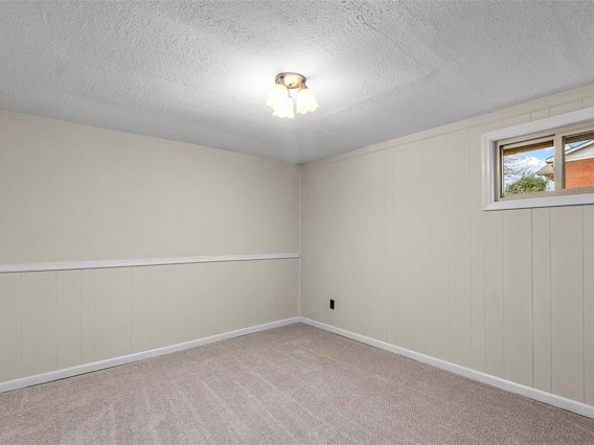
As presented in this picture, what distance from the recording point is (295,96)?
103 inches

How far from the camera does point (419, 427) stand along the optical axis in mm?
2288

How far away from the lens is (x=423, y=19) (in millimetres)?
1712

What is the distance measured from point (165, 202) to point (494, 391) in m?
3.43

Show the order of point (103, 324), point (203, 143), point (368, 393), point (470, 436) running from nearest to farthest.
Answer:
point (470, 436) → point (368, 393) → point (103, 324) → point (203, 143)

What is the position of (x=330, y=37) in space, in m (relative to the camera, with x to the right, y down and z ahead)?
(0.18, -0.97, 1.86)

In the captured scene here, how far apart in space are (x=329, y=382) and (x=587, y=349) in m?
1.86

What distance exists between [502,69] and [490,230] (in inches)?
51.2

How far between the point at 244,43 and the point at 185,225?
2372mm

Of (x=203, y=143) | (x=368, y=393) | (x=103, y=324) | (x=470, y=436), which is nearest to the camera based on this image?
(x=470, y=436)

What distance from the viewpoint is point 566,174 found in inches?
104

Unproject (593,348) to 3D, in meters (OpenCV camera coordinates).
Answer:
(2.02, 0.86, 2.40)

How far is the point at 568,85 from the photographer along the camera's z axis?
2408mm

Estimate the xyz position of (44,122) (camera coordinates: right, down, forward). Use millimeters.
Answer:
(-2158, -853, 3048)

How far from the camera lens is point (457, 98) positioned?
8.66 ft

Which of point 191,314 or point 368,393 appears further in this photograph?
point 191,314

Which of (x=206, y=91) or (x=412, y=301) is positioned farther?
(x=412, y=301)

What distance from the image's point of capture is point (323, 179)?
456cm

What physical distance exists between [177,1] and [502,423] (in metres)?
3.08

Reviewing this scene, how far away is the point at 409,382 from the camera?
2927 millimetres

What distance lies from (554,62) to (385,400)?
2.51m

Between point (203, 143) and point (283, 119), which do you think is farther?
point (203, 143)

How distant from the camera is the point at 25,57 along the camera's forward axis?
2082 millimetres
